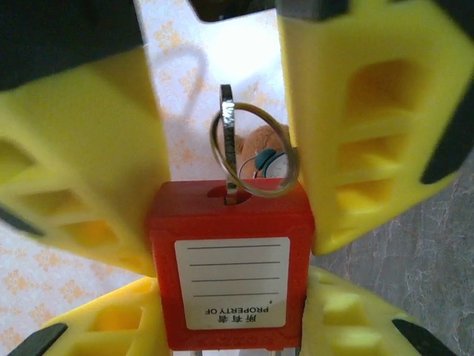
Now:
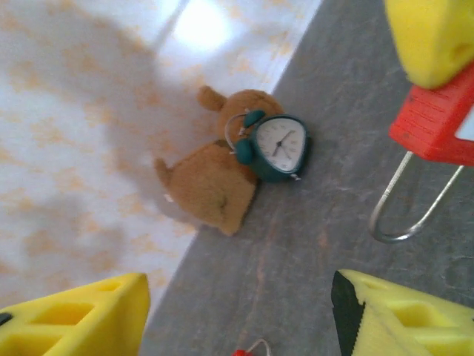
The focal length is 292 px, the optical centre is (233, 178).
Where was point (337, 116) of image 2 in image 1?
hidden
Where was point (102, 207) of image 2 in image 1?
hidden
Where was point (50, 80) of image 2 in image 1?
hidden
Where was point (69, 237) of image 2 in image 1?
hidden
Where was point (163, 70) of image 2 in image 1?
[189, 127]
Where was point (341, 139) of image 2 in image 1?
hidden
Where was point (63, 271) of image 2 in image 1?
hidden
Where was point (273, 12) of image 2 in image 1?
[277, 39]
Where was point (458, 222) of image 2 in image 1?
[463, 264]
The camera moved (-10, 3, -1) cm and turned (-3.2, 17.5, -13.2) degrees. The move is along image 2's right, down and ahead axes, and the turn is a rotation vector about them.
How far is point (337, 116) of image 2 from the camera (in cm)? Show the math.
In image 1: hidden, so can't triangulate
Depth by eye ≈ 38.3 cm
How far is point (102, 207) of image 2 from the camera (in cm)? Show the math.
In image 1: hidden, so can't triangulate
Depth by eye ≈ 58.4 cm
